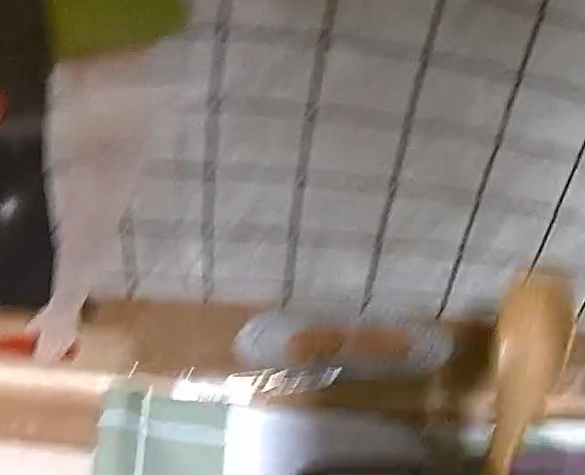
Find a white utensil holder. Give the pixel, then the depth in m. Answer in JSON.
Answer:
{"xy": [283, 457], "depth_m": 0.286}

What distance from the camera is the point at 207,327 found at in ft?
0.94

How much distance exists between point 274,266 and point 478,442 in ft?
0.54

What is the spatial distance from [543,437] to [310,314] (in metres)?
0.16

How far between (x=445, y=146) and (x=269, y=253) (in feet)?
0.31

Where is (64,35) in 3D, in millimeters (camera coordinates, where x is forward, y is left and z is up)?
(208, 101, 88)

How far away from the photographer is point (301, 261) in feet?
0.87

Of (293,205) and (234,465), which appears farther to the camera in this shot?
(234,465)

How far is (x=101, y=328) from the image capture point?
290 millimetres

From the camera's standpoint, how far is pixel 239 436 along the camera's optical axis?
11.42 inches

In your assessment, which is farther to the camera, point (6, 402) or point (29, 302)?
point (6, 402)

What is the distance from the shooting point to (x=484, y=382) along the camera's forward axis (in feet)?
0.99

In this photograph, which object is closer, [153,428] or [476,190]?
[476,190]

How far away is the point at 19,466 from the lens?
0.31 m

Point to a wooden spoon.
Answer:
[513,413]

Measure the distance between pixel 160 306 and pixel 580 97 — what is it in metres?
0.23

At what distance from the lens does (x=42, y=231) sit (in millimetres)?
258

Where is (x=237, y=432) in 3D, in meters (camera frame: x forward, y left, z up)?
(0.291, 0.034, -0.106)

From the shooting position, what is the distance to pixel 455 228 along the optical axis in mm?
250
